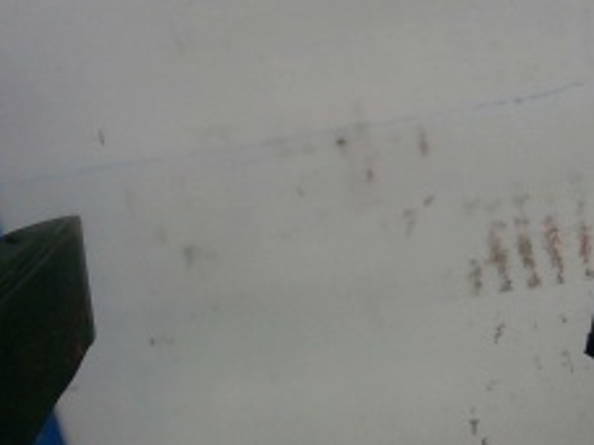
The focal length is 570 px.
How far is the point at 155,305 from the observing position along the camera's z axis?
0.782ft

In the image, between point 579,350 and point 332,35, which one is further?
point 579,350

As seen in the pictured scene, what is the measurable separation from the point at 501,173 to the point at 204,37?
12.7 centimetres

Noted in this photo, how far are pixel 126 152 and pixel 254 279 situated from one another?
73 millimetres

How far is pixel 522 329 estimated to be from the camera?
240mm

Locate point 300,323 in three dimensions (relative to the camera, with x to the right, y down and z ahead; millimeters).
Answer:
(1, 43, 240)

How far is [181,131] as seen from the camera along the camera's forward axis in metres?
0.221

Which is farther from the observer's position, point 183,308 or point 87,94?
point 183,308

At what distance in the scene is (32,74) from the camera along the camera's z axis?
0.708ft

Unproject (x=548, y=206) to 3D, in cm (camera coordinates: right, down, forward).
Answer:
(10.0, -0.6, 22.7)

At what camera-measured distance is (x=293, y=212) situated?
0.750 ft

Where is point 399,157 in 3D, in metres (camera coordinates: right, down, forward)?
(0.040, -0.026, 0.223)

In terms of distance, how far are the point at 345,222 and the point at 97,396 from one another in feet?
0.438

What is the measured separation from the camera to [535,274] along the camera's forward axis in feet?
0.768

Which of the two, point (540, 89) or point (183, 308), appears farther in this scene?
point (183, 308)

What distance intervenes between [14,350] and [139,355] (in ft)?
0.582

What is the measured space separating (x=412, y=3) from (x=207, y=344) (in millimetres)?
160

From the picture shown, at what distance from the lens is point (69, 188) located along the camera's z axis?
22.7 centimetres

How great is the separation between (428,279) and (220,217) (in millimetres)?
89

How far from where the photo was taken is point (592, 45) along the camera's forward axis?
212mm

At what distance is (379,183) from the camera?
225 mm
